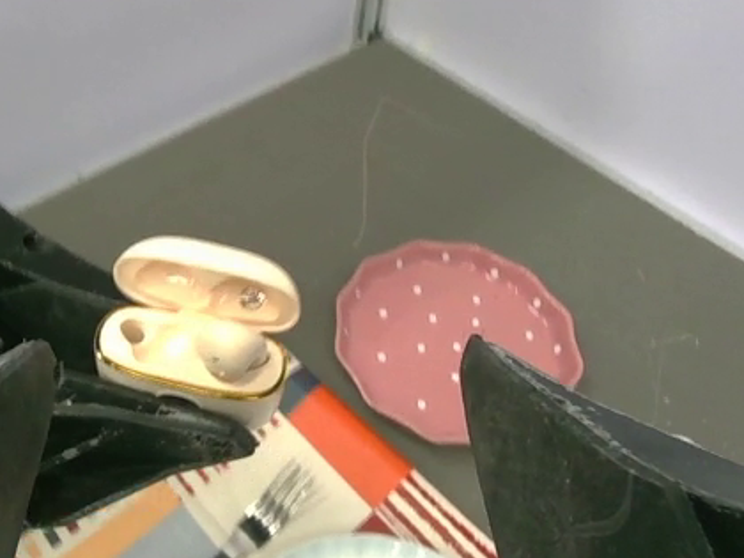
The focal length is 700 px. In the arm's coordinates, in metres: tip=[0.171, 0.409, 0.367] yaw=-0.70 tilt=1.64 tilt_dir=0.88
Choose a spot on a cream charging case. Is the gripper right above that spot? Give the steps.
Cream charging case: at (188, 282)
Going straight down, the gripper lands: below the image
Gap right in the image ≈ -0.018 m
Gap up in the image ≈ 0.034 m
Image right, in the arm's axes = (cos(yaw), sin(yaw)) = (cos(-0.70), sin(-0.70)) = (0.765, -0.644)
Image up, in the arm's axes = (-sin(yaw), cos(yaw)) = (0.644, 0.765)
Move = gap right × image right + gap up × image up = -0.018 × (0.765, -0.644) + 0.034 × (0.644, 0.765) = (0.008, 0.038) m
Target = tip + move = (0.171, 0.409) + (0.008, 0.038) = (0.179, 0.447) m
Length of the move = √(0.008² + 0.038²) = 0.039 m
Lined up (within 0.02 m)? 0.039 ≥ 0.02, so no
